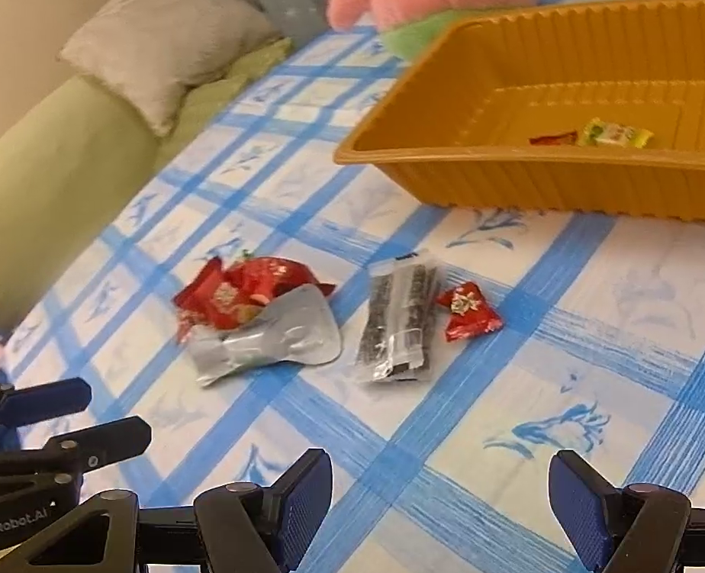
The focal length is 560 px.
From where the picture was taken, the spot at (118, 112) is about 136.7 centimetres away.
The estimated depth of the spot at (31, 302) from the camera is 133.5 centimetres.
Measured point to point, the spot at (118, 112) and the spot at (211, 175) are 91.4 centimetres apart.
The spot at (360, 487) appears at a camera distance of 27.8 centimetres.
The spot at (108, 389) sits 45.6 centimetres from the camera.
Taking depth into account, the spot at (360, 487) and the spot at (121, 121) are 136.6 centimetres apart.
